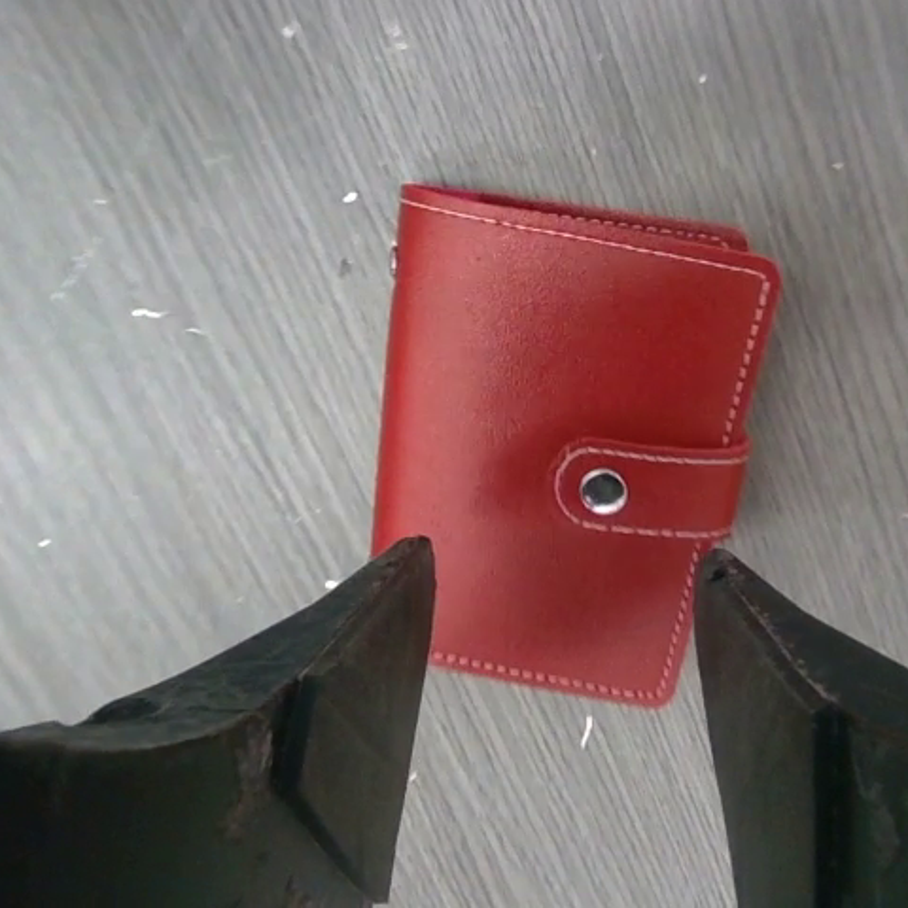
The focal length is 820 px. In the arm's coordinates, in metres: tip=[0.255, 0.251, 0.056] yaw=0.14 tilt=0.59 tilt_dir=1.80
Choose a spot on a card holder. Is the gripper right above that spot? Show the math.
Card holder: at (577, 313)
Going straight down, the gripper lands at: (567, 522)
Error right in the image ≈ 0.001 m
Error up in the image ≈ 0.043 m
Image right, in the arm's axes = (cos(yaw), sin(yaw)) = (cos(0.14), sin(0.14)) = (0.990, 0.140)
Image up, in the arm's axes = (-sin(yaw), cos(yaw)) = (-0.140, 0.990)
Move = error right × image right + error up × image up = 0.001 × (0.990, 0.140) + 0.043 × (-0.140, 0.990) = (-0.005, 0.043) m
Target = tip + move = (0.255, 0.251) + (-0.005, 0.043) = (0.250, 0.294) m
Distance to move = √((-0.005)² + 0.043²) = 0.043 m
Lined up (within 0.02 m)? 0.043 ≥ 0.02, so no
